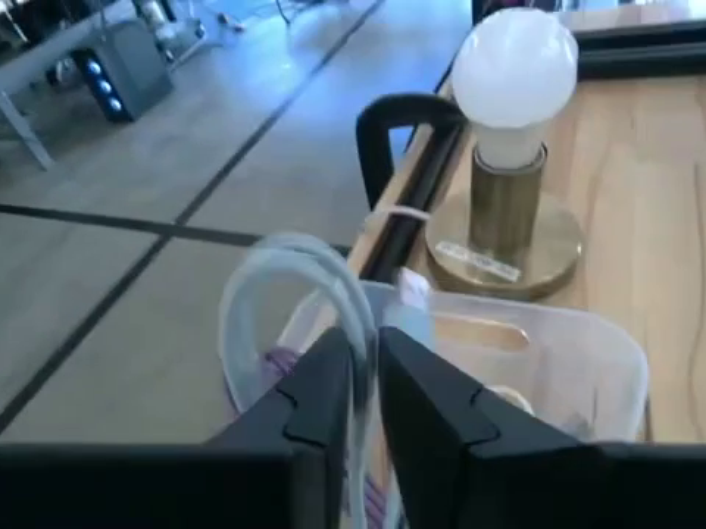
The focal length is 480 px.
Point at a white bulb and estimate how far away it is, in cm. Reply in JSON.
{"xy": [518, 53], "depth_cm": 21.9}
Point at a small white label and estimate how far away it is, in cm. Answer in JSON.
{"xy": [446, 249], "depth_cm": 30.9}
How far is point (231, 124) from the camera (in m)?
2.75
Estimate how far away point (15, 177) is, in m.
3.03
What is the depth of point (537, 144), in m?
0.25
